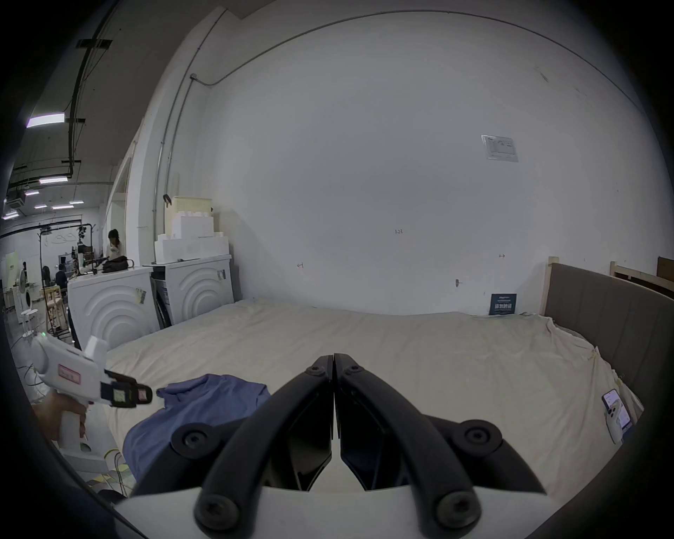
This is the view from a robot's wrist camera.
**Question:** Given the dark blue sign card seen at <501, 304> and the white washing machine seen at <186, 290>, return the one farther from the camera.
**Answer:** the white washing machine

